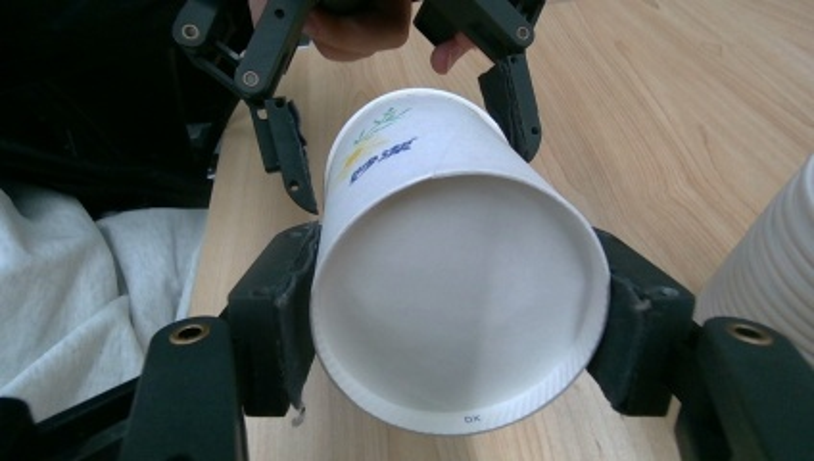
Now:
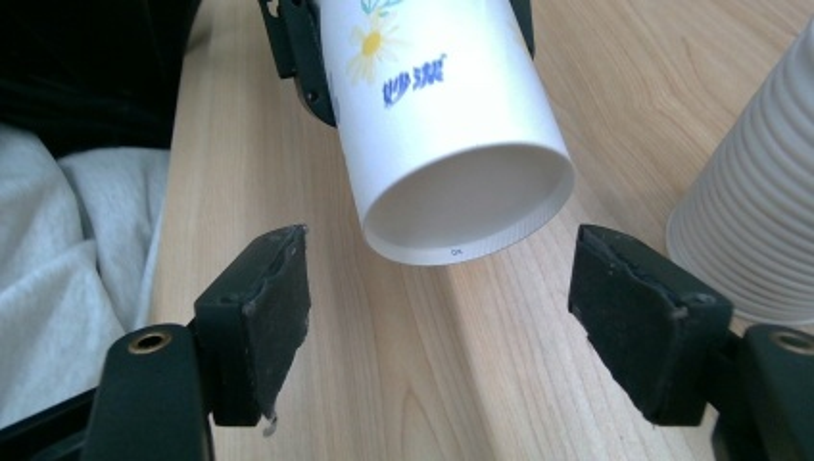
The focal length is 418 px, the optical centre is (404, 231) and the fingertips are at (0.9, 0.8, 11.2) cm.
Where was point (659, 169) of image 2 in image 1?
[674, 261]
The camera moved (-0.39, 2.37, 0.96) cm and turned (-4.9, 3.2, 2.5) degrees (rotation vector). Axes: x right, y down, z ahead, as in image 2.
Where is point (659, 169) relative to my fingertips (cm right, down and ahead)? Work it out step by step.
In image 1: (674, 261)
Lens distortion: small
With the camera's turn undone = (674, 261) rotated by (4.9, -3.2, -2.5) degrees = (642, 214)
Shift in y = 214 − 169 = 45 px
Pixels from centre = 214 − 231 = -17 px
Depth = (focal length × move down − pixels from centre × move ahead) ÷ shift = (418 × 2.37 − (-17) × 0.96) ÷ 45 = (990.66 − (-16.32)) ÷ 45 = 1006.98 ÷ 45 = 22.4 cm
Right of the camera = (x − centre x) × depth ÷ focal length = (659 − 404) × 22.4 ÷ 418 = 13.7 cm
Down from the camera = (y − centre y) × depth ÷ focal length = (169 − 231) × 22.4 ÷ 418 = -3.3 cm
From the fingertips = (right, down, depth) − fingertips = (13.7, -3.3, 22.4) − (0.9, 0.8, 11.2) = (12.8, -4.1, 11.2) cm
Between the fingers? no
